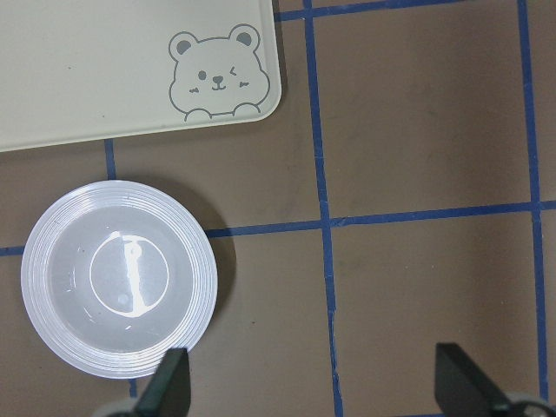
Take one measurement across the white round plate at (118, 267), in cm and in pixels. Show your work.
Physical size ≈ 22.2 cm
Edges: (36, 330), (199, 226)
Size in the image = √((199 - 36)² + (330 - 226)²) = 193 px
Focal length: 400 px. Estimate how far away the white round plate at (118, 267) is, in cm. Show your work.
Depth = focal length · physical size / size in the image = 400 · 22.2 / 193 = 46.0 cm
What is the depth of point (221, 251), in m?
0.479
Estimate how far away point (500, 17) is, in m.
0.447
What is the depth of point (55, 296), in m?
0.464
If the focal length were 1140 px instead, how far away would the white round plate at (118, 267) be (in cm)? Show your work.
Depth = focal length · physical size / size in the image = 1140 · 22.2 / 193 = 131.1 cm
